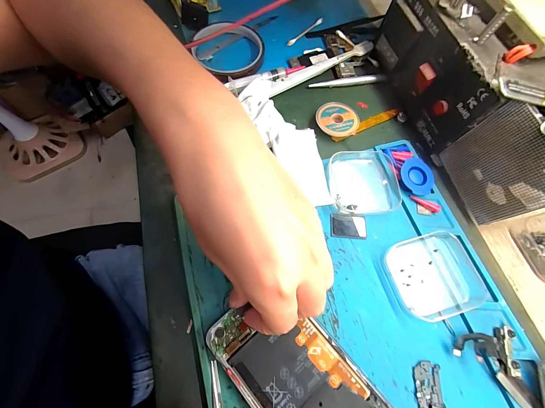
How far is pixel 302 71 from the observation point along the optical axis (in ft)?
0.910

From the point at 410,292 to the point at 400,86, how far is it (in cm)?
21.7

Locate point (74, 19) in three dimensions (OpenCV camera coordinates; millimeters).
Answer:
(-130, -122, 158)

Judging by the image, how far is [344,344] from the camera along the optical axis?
0.606ft

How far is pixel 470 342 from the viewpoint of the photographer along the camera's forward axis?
0.186 meters

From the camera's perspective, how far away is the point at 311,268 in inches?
4.99

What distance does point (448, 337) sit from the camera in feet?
0.620

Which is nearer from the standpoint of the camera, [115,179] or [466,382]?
[466,382]

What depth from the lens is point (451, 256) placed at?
20.9 centimetres

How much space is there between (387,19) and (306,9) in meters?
0.115

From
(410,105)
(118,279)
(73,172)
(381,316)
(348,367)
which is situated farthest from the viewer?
(73,172)

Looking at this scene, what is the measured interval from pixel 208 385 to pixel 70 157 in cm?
124.2

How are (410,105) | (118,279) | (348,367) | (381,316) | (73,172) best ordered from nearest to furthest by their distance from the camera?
1. (348,367)
2. (381,316)
3. (410,105)
4. (118,279)
5. (73,172)

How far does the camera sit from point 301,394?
0.542ft

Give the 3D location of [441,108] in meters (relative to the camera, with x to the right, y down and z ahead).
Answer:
(0.155, -0.088, 0.219)

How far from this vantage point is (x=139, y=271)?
390mm

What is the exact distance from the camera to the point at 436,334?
19.0 cm

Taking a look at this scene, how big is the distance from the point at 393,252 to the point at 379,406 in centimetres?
11.2

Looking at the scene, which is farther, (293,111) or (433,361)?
(293,111)

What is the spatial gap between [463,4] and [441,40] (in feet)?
0.088

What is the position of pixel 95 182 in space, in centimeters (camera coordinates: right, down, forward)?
(-75.4, -9.1, 101.7)

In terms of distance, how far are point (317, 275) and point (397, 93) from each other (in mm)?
246

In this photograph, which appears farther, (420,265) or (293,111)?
(293,111)
